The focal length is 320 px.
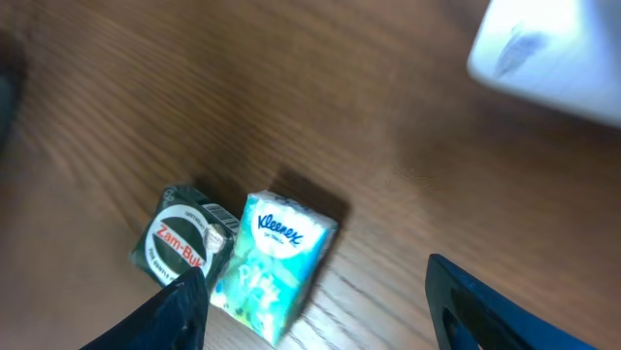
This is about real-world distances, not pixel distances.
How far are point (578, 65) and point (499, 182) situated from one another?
6.3 centimetres

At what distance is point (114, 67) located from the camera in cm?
27.1

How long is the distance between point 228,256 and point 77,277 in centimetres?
17.3

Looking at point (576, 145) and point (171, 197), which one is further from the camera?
point (171, 197)

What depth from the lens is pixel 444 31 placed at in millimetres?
181

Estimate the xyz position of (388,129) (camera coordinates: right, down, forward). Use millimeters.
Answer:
(48, -26, 188)

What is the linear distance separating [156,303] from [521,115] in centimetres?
18.5

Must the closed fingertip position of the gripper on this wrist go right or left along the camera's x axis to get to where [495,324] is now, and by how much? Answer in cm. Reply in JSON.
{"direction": "right", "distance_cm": 3.6}

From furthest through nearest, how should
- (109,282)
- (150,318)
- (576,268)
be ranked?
(109,282)
(576,268)
(150,318)

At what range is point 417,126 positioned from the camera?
0.599 feet

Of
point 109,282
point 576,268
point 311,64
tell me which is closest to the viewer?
point 576,268

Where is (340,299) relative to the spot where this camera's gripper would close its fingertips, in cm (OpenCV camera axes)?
(2.0, 4.2, 9.7)

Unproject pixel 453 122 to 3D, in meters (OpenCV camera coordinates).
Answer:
(0.082, -0.029, 0.176)

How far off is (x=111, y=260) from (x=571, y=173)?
0.320 meters

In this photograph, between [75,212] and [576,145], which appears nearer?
[576,145]

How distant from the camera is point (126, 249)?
253 millimetres

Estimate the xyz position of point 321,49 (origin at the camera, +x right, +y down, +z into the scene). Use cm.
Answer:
(0.9, -8.2, 20.6)

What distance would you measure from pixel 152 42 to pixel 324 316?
249 millimetres

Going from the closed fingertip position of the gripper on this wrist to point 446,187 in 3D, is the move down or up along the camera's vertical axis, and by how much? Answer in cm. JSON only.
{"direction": "up", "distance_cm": 2.7}

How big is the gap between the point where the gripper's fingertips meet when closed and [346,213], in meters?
0.102

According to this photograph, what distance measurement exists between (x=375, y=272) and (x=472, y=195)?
0.228 feet

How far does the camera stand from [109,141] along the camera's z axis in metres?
0.268

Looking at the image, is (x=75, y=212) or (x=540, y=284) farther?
(x=75, y=212)

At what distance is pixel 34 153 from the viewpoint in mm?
302

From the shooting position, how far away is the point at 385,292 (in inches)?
7.19

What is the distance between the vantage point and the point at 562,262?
155 millimetres

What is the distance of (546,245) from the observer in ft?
0.517
